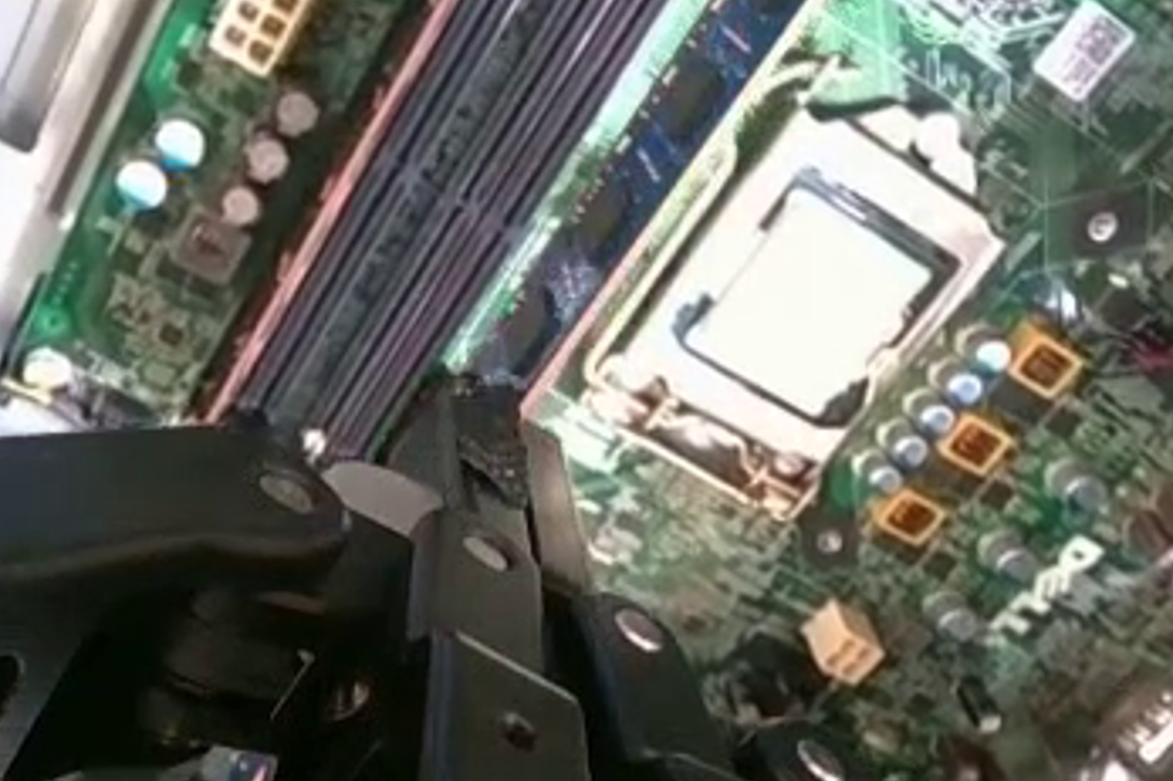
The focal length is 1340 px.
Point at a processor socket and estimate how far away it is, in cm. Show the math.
Pixel: (809, 302)
Edges: (671, 459), (941, 117)
Size in the image = √((941 − 671)² + (459 − 117)²) = 436 px
True size ≈ 7.5 cm
Distance from the camera = focal length × true size ÷ size in the image = 1340 × 7.5 ÷ 436 = 23.1 cm
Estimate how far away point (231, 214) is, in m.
0.22
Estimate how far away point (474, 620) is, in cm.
11.3
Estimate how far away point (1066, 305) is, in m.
0.24
